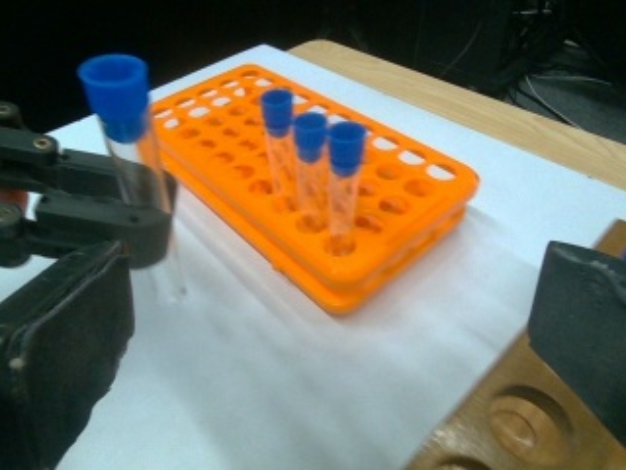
What's the distance to the surface at (542,91) from the camera position (inches)?
Approx. 66.6 inches
Where along the depth axis is the wooden rack near (507,412), counting from the camera (inches)?
Approx. 5.2 inches
In this image, which is closer: the surface at (388,275) or the surface at (497,59)?
The surface at (388,275)
how far away is the surface at (143,20) from the camera in this shot
Use inches.
Approx. 37.5 inches
Would you say the white bench near (265,373) or the surface at (372,77) is farther from the camera?
The surface at (372,77)
Between the surface at (55,353) and the surface at (599,81), how much farther out is the latter (inches)?
Approx. 65.4 inches
